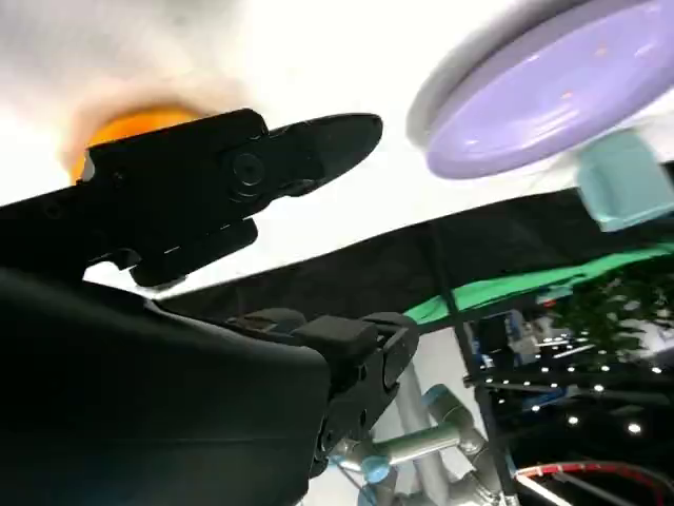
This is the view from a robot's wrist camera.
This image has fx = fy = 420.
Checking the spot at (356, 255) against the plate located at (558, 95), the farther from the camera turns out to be the spot at (356, 255).
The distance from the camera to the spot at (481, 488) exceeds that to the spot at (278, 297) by 64.8 centimetres.
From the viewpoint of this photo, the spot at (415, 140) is 33.0 centimetres away.
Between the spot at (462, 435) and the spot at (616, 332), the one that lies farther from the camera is the spot at (616, 332).
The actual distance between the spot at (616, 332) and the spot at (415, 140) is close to 480.5 centimetres.
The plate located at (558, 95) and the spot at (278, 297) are 65.7 centimetres apart.
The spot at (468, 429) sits 135.2 centimetres from the camera.
